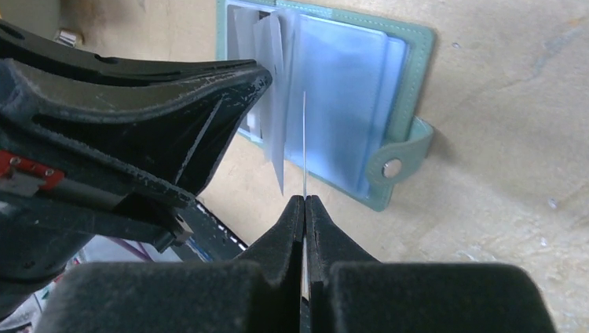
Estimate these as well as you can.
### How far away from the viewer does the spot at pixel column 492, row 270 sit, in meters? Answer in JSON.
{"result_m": 0.033}

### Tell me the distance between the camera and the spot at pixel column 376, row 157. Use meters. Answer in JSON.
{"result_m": 0.142}

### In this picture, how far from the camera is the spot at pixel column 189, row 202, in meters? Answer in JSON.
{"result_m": 0.178}

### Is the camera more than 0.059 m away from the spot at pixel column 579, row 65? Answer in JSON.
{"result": true}

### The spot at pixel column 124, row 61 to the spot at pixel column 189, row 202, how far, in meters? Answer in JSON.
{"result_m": 0.073}

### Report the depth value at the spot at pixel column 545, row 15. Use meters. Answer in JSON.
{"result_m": 0.122}

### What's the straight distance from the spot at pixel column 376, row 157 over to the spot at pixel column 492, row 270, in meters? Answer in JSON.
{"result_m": 0.111}

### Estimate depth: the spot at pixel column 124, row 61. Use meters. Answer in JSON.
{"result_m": 0.150}

